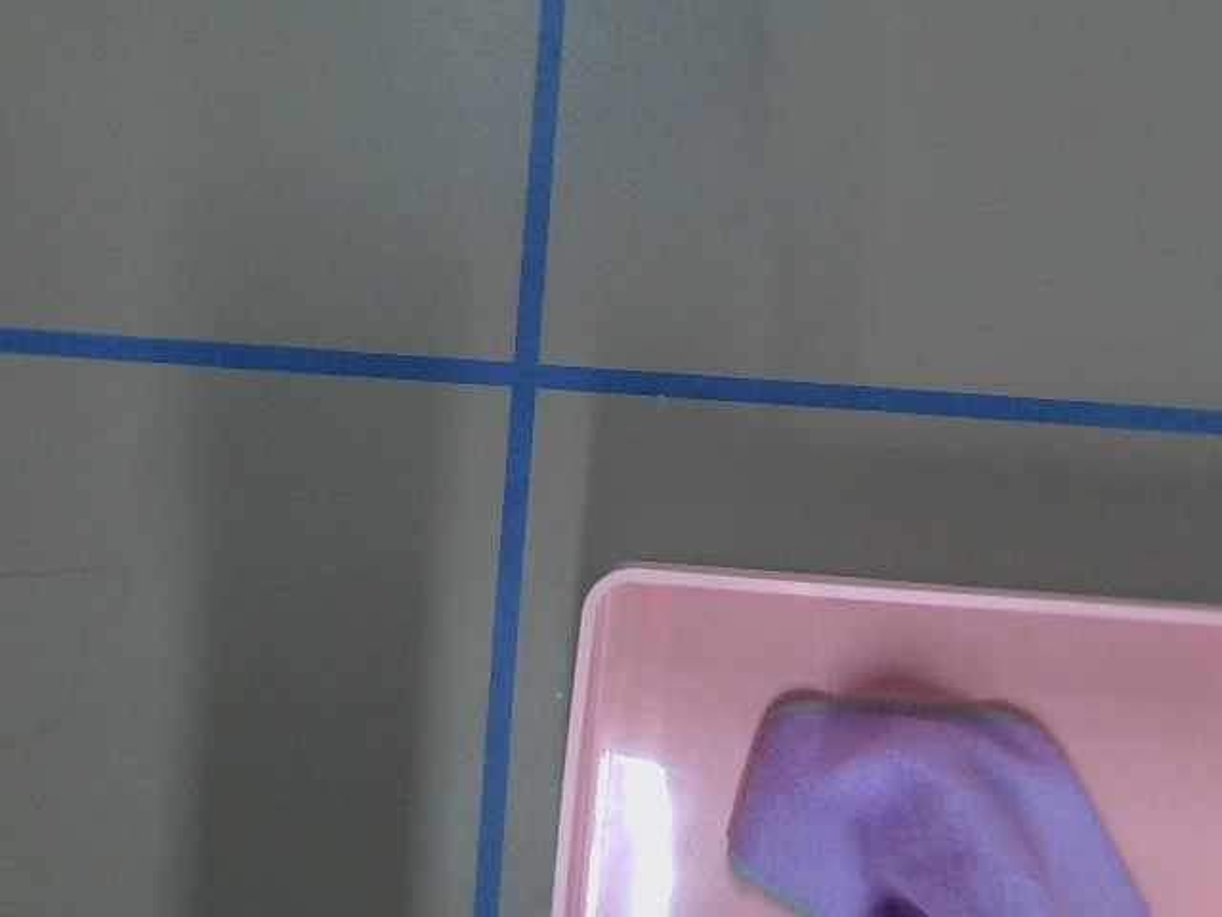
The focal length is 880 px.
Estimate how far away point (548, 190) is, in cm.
36.4
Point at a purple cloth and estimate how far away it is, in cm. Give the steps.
Pixel: (881, 810)
Opposite edges: (736, 809), (1093, 809)
Span in the image = 1093 - 736 = 357 px
True span: about 14.4 cm
Distance = focal length * true span / span in the image = 880 * 14.4 / 357 = 35.5 cm
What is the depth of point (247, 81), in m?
0.361
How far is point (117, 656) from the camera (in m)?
0.358
